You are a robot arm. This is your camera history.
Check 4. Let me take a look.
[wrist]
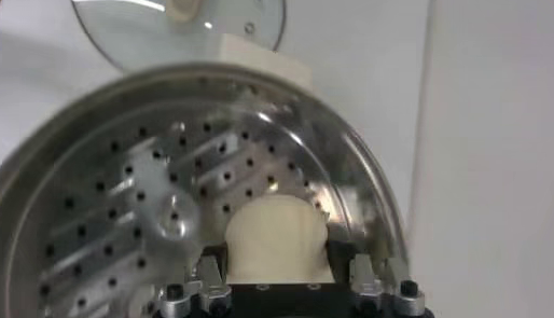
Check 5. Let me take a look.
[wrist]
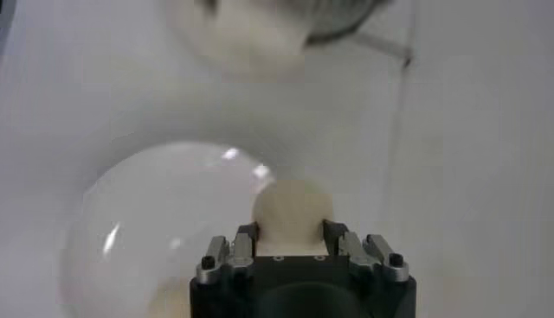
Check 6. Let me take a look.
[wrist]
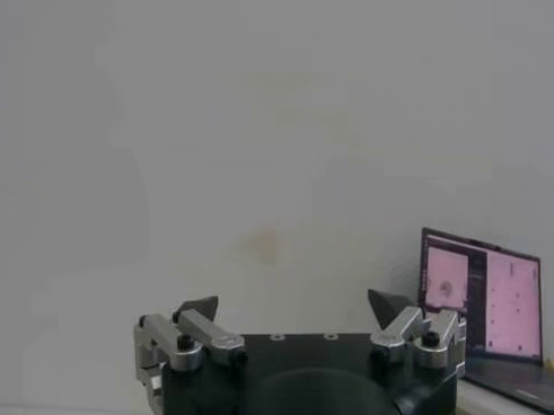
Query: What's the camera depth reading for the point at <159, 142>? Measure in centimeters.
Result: 68.9 cm
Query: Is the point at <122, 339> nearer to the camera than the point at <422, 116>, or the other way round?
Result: the point at <122, 339>
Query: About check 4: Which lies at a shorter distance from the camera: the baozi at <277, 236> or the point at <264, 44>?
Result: the baozi at <277, 236>
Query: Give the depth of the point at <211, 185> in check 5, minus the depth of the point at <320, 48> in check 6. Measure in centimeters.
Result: -39.8 cm
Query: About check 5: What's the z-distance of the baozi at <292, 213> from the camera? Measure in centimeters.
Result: 22.9 cm
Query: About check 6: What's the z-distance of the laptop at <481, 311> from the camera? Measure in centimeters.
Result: 79.6 cm
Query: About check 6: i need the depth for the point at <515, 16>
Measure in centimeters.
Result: 101.1 cm
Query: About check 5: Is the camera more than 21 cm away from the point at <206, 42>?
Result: yes
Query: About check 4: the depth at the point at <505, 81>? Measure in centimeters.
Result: 48.7 cm
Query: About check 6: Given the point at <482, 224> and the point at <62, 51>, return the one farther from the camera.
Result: the point at <482, 224>
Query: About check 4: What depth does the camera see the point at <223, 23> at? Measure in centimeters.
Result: 49.2 cm
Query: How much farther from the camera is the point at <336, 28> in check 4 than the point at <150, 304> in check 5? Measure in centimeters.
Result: 17.1 cm
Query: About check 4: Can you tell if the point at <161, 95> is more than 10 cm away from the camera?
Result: yes
